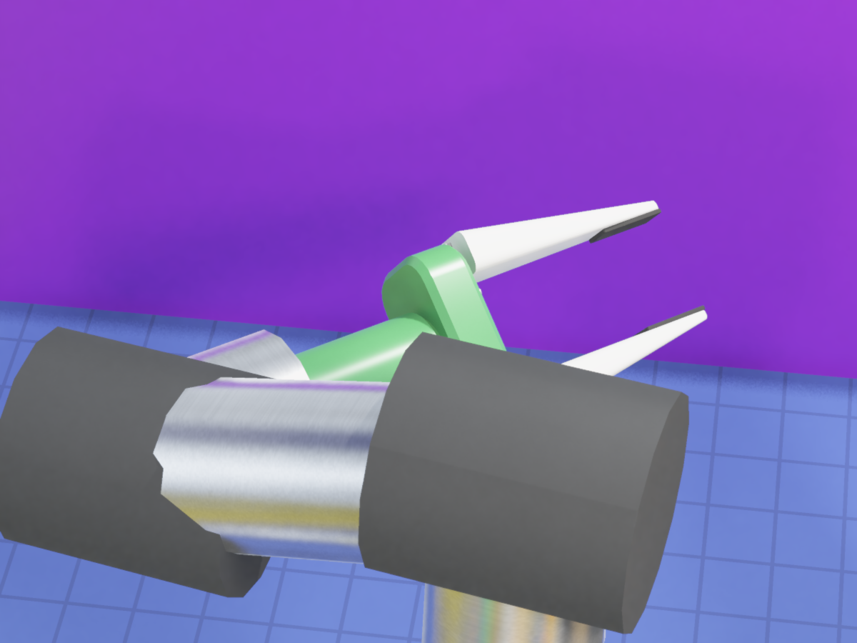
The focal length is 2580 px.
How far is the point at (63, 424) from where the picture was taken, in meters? 1.100 meters.
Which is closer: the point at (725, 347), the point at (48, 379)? Should be the point at (48, 379).
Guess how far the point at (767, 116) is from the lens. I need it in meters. That's 1.461 meters.
